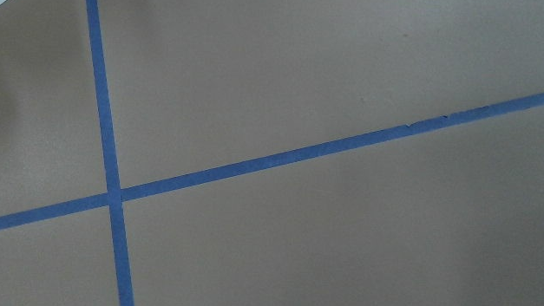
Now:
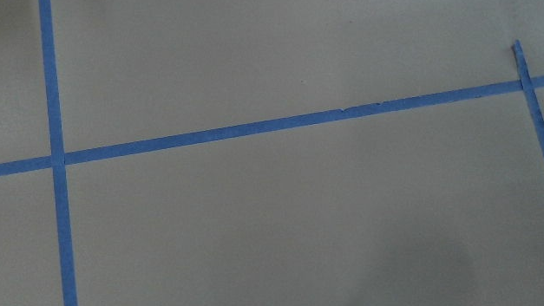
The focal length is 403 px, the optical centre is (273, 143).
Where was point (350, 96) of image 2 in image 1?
[415, 111]
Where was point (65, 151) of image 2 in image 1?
[121, 187]
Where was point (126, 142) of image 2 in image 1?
[184, 174]
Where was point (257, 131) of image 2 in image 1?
[320, 153]
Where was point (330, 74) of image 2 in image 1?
[391, 90]
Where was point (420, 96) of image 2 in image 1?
[489, 106]
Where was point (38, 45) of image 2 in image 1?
[90, 82]
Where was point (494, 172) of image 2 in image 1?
out of view
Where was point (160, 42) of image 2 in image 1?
[213, 71]
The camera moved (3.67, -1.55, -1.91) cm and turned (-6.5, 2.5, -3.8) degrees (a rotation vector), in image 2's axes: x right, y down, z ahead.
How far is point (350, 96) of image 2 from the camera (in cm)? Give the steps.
In image 1: (415, 111)
Lens distortion: small
Corrected for the turn = (415, 111) rotated by (6.5, -2.5, 3.8) degrees = (401, 74)
Shift in x = 401 - 350 = 51 px
Pixels from centre = 401 - 273 = 128 px
Depth = (focal length * move right - pixels from centre * move ahead) / shift = (403 * 3.67 - 128 * (-1.91)) / 51 = (1479.01 - (-244.48)) / 51 = 1723.49 / 51 = 33.8 cm
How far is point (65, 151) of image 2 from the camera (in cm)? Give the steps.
In image 1: (121, 187)
Lens distortion: small
Corrected for the turn = (121, 187) rotated by (6.5, -2.5, 3.8) degrees = (100, 131)
Shift in x = 100 - 65 = 35 px
Pixels from centre = 100 - 273 = -173 px
Depth = (focal length * move right - pixels from centre * move ahead) / shift = (403 * 3.67 - (-173) * (-1.91)) / 35 = (1479.01 - 330.43) / 35 = 1148.58 / 35 = 32.8 cm
